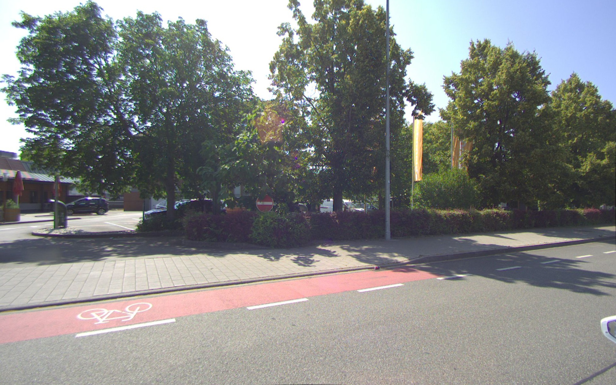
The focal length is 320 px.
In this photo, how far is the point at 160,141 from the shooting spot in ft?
55.8

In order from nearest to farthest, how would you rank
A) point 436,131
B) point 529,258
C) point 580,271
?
point 580,271
point 529,258
point 436,131

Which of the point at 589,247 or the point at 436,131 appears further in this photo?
the point at 436,131

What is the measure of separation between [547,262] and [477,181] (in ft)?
34.9

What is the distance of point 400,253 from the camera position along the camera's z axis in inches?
337

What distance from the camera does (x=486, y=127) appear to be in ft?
59.5

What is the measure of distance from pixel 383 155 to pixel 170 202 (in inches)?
451

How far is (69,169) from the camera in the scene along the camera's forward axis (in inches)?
530

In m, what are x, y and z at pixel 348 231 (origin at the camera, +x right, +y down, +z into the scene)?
(1.31, 1.20, 10.87)

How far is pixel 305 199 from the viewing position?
13094 mm

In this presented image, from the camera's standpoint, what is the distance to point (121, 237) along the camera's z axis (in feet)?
41.0

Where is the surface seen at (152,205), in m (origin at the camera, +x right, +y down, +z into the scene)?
(-22.41, 1.44, 44.81)

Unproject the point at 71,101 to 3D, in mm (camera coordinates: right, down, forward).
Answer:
(-9649, -3637, 12755)

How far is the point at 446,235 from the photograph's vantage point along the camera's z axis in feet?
39.5

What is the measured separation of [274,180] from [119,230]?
920 centimetres

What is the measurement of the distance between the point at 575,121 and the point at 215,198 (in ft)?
91.7

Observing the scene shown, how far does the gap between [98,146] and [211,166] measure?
24.8 ft

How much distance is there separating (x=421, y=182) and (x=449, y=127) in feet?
15.6

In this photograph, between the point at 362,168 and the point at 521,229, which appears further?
the point at 521,229

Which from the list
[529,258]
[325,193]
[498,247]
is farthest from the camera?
[325,193]

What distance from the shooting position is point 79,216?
25.9 metres

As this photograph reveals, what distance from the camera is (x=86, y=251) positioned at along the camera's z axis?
8471 mm

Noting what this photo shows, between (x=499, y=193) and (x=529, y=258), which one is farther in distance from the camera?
(x=499, y=193)
